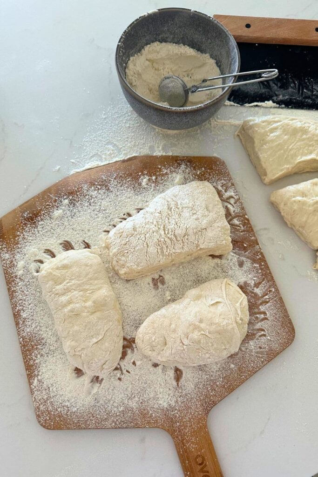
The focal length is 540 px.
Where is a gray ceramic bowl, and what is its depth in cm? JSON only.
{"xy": [177, 34], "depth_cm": 67.6}
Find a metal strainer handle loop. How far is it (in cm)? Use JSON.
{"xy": [262, 78], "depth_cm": 65.3}
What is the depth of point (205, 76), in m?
0.689
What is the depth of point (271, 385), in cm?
63.9
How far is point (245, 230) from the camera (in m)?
0.668
